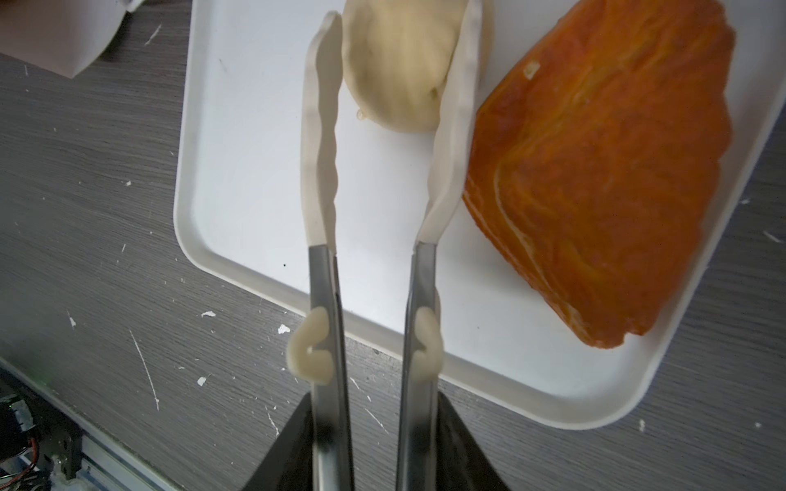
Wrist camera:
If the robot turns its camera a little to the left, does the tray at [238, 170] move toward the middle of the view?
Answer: Yes
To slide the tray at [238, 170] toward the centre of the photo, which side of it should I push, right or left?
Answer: Left
